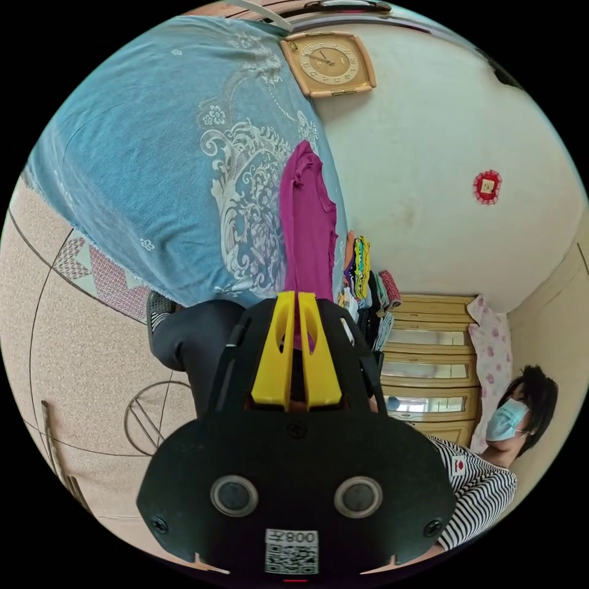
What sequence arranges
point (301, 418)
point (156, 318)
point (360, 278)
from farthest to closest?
point (360, 278), point (156, 318), point (301, 418)

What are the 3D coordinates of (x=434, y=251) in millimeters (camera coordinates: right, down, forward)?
(1538, -527, 1501)

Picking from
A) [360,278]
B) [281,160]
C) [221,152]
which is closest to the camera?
[221,152]

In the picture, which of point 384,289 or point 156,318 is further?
point 384,289

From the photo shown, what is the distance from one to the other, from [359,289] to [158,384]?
1.675m

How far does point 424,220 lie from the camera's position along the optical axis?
123.1 cm

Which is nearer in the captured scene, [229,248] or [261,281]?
[229,248]

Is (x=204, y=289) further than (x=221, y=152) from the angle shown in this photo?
Yes

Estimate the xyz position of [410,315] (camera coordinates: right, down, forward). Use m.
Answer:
(1.656, 0.223, 2.160)

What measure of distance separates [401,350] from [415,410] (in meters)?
0.863

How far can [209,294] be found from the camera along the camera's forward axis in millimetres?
363

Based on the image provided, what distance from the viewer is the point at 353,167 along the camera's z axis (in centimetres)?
103.8

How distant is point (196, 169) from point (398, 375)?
264.5 cm

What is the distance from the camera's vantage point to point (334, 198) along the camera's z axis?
3.374 feet

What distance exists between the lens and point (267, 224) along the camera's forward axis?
1.340ft

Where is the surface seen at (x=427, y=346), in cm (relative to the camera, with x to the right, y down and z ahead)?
(183.0, 65.1, 193.8)

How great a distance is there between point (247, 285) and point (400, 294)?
2645 millimetres

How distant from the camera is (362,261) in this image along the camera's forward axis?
139.4cm

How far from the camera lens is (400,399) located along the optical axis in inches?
71.41

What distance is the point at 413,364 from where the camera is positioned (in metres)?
1.938

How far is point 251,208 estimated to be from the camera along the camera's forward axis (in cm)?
34.3

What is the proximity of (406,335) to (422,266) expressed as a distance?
0.980 meters

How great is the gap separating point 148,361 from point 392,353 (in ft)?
8.405
